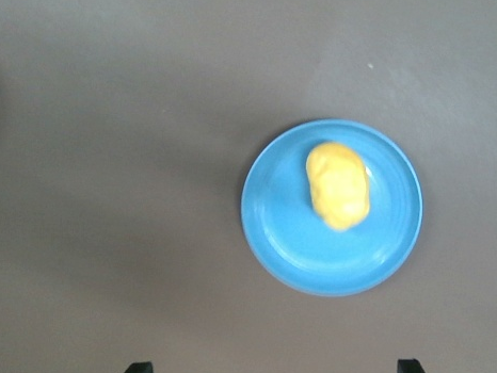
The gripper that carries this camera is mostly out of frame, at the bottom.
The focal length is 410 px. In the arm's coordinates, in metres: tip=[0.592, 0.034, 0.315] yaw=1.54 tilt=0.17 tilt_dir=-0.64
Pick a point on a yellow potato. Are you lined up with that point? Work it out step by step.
Yellow potato: at (335, 168)
Where the gripper would land: (315, 208)
Offset right in the picture ≈ 0.020 m
Offset up in the picture ≈ 0.043 m
Picture right, in the arm's axes = (cos(yaw), sin(yaw)) = (cos(1.54), sin(1.54)) = (0.031, 1.000)
Picture up, in the arm's axes = (-sin(yaw), cos(yaw)) = (-1.000, 0.031)
Move = offset right · picture right + offset up · picture up = 0.020 · (0.031, 1.000) + 0.043 · (-1.000, 0.031) = (-0.042, 0.021) m
Goal = tip + move = (0.592, 0.034) + (-0.042, 0.021) = (0.550, 0.055) m
Distance to move = √((-0.042)² + 0.021²) = 0.047 m
Lined up (within 0.02 m)? 0.047 ≥ 0.02, so no
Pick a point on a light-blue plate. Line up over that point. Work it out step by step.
Light-blue plate: at (316, 259)
Where the gripper would land: (315, 208)
Offset right in the picture ≈ -0.002 m
Offset up in the picture ≈ -0.069 m
Picture right, in the arm's axes = (cos(yaw), sin(yaw)) = (cos(1.54), sin(1.54)) = (0.031, 1.000)
Picture up, in the arm's axes = (-sin(yaw), cos(yaw)) = (-1.000, 0.031)
Move = offset right · picture right + offset up · picture up = -0.002 · (0.031, 1.000) + (-0.069) · (-1.000, 0.031) = (0.069, -0.004) m
Goal = tip + move = (0.592, 0.034) + (0.069, -0.004) = (0.661, 0.030) m
Distance to move = √(0.069² + (-0.004)²) = 0.069 m
Lined up before moving (within 0.02 m)? 0.069 ≥ 0.02, so no
